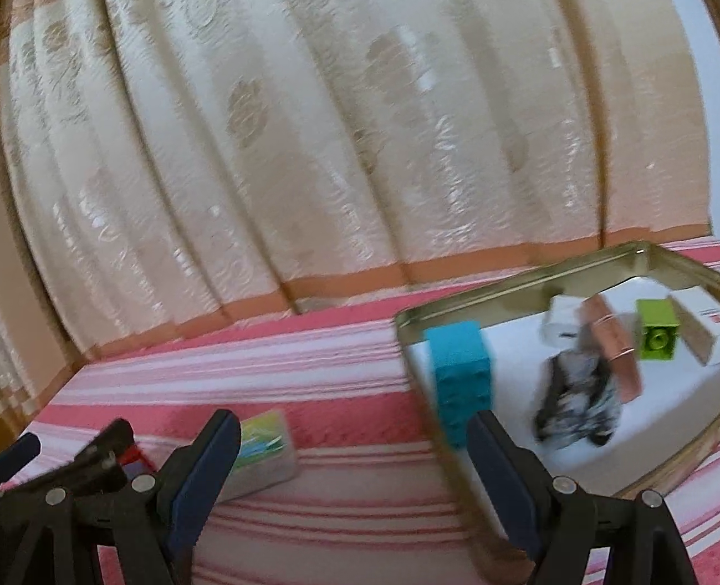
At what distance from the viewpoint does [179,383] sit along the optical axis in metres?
0.349

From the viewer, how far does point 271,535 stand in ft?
0.508

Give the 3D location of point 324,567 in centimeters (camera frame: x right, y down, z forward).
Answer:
(-1.7, 14.0, 13.2)

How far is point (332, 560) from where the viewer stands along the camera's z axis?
135 millimetres

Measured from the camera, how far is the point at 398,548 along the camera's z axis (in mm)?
136

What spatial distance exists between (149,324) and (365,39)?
19.65 inches

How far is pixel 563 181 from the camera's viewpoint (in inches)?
13.41

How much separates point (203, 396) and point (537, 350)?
316 millimetres

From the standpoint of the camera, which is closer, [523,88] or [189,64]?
[523,88]

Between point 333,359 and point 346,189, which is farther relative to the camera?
point 346,189

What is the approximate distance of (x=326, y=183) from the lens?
0.359 metres

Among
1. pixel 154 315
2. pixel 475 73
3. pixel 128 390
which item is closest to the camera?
pixel 475 73

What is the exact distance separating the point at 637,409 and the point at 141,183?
53.8 centimetres

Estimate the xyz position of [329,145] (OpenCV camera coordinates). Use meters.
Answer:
(-0.031, -0.157, 0.338)

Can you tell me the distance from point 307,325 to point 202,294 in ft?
0.526

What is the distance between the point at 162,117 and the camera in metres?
0.315

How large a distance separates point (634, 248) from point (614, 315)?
0.513 feet

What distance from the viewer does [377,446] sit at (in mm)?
208

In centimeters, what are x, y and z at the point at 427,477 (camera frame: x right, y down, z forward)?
(4.0, 10.6, 17.3)

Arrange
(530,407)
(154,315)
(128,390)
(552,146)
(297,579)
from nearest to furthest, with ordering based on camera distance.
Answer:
(297,579) < (530,407) < (552,146) < (128,390) < (154,315)

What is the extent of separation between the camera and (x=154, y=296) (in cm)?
44.7

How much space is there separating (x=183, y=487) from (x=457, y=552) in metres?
0.135
